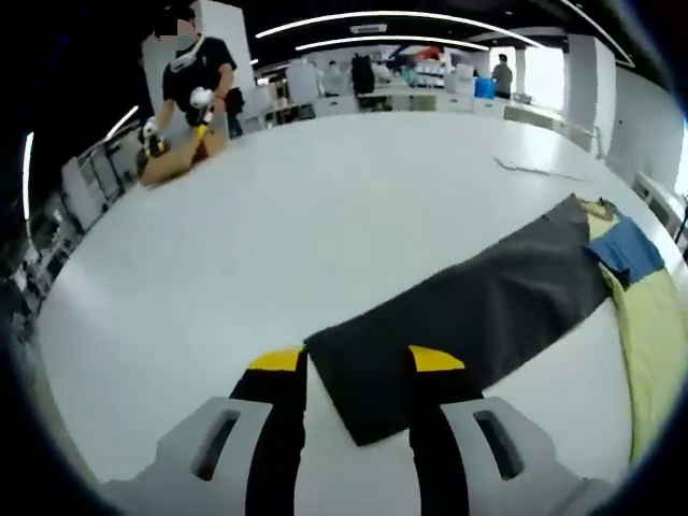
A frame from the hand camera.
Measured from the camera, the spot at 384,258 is 21.8 cm away.
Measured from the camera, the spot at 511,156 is 39.4 cm away.
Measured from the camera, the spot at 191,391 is 13.5 cm away.
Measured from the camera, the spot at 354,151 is 44.9 cm away.
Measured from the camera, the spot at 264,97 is 177.3 cm away.
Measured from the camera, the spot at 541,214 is 23.9 cm away.
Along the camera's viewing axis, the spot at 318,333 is 16.5 cm out.
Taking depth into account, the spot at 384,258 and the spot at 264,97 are 240.4 cm apart.
